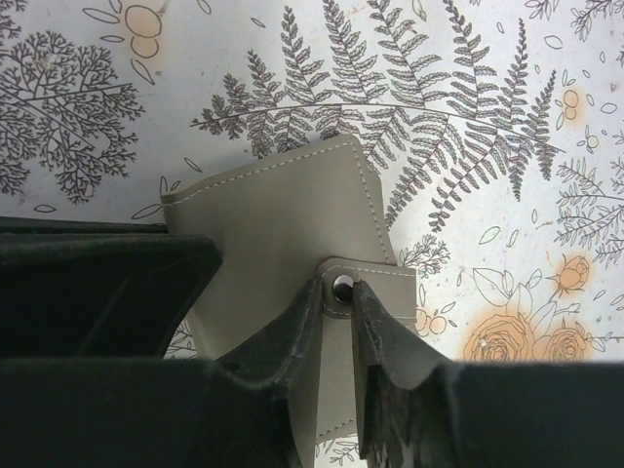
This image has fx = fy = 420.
Need to know the nearer one: the spot at (99,105) or the spot at (418,280). Tell me briefly.
Answer:
Should be the spot at (99,105).
Is the spot at (353,253) in excess of 400 millimeters from the lens? (yes/no)
Answer:
No.
What's the range from the camera to the spot at (145,59)? Tell me briefly.
Answer:
The camera is 141 millimeters from the spot at (145,59).
Find the depth of the spot at (476,106). Tell me briefly.
Answer:
Maybe 175 millimeters.
What depth does the camera see the spot at (363,338) at? Tell me briefly.
Answer:
93 millimeters, roughly.
